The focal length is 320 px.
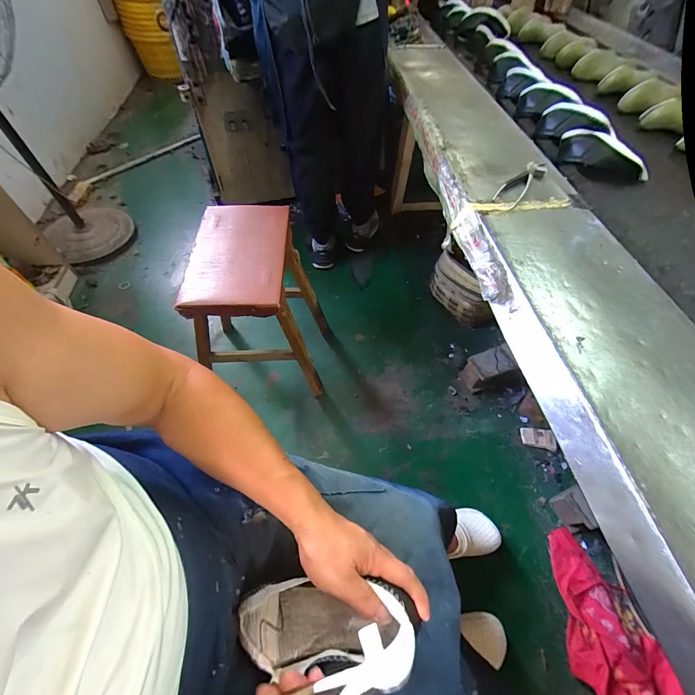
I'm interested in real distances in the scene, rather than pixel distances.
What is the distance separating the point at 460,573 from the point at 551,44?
5.887 ft

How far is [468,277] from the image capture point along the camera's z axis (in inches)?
47.00

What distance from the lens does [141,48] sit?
170.6 cm

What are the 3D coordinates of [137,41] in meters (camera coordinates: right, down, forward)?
(-1.116, -1.631, 1.686)

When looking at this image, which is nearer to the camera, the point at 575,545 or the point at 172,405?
the point at 172,405

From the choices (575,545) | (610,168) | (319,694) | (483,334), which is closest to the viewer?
(319,694)

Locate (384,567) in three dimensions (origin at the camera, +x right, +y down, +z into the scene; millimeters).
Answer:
(38, 223, 322)

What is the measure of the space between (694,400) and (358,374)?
880 mm

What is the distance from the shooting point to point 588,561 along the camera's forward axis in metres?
0.863

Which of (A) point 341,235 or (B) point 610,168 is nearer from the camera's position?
(B) point 610,168

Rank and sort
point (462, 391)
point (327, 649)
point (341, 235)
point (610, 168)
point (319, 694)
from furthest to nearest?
point (341, 235)
point (462, 391)
point (610, 168)
point (327, 649)
point (319, 694)

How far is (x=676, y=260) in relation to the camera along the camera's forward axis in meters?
0.591

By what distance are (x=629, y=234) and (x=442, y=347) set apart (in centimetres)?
69.4

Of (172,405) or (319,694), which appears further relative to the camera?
(172,405)

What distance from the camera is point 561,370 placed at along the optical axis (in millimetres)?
406

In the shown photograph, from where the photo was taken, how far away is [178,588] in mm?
275

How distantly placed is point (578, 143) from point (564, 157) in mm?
36

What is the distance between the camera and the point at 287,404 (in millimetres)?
1084

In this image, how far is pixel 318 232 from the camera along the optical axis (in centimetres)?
144.0

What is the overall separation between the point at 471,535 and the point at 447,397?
1.429 ft

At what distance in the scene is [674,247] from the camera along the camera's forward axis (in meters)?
0.605

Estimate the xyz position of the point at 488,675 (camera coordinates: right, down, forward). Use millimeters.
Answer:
(349, 811, 784)

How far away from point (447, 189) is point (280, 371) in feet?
2.503
